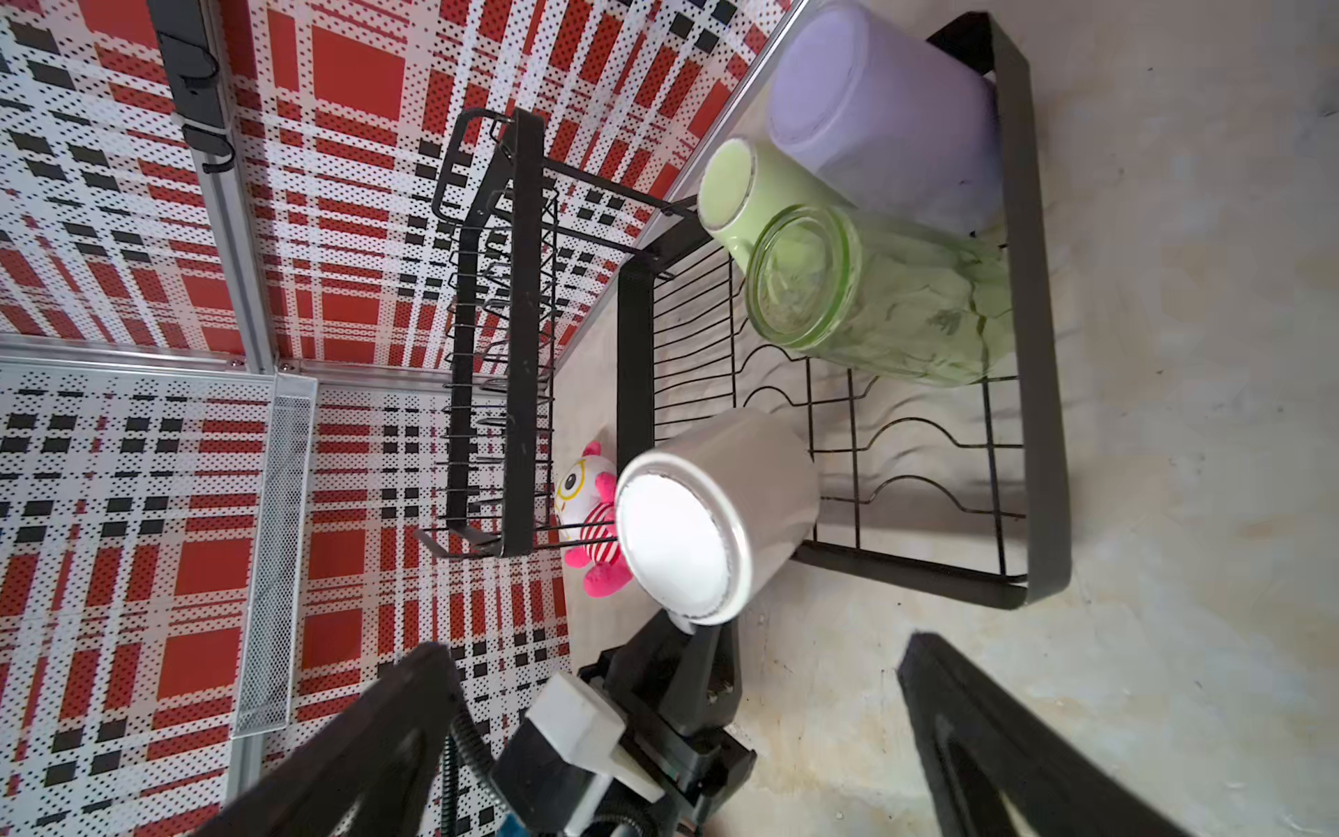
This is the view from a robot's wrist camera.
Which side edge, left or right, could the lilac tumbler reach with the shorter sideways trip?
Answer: Right.
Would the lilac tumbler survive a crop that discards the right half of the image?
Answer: No.
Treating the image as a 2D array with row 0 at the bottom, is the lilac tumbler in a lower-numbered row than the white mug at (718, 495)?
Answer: No.
